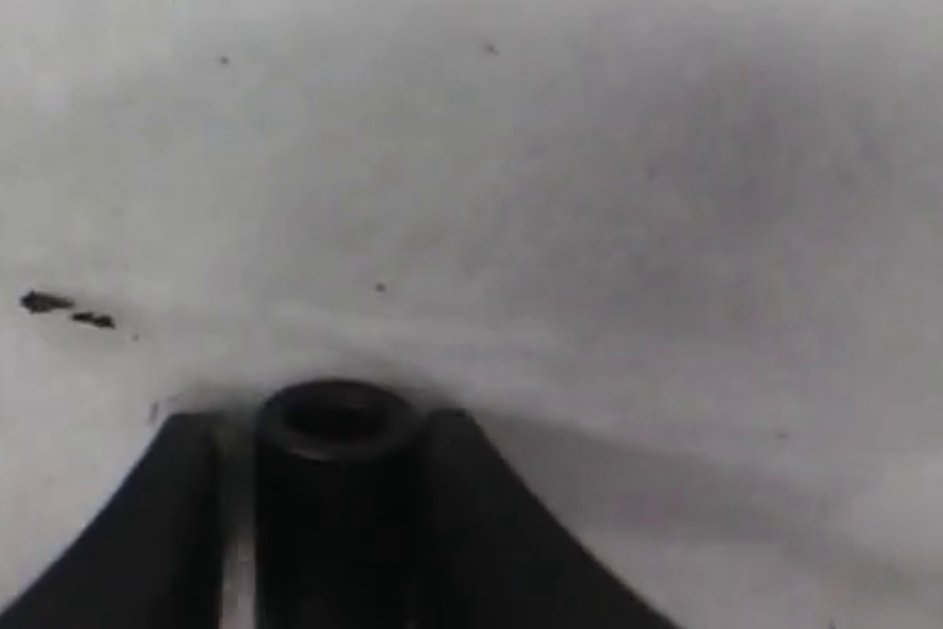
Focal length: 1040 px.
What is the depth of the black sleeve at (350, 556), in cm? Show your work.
Physical span ≈ 1.7 cm
Endpoints: (256, 548), (408, 561)
Apparent span = √((408 - 256)² + (561 - 548)²) = 153 px
Distance from the camera = focal length · physical span / apparent span = 1040 · 1.7 / 153 = 11.6 cm
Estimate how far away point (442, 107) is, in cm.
11.3
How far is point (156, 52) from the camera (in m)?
0.112
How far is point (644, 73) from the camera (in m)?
0.111
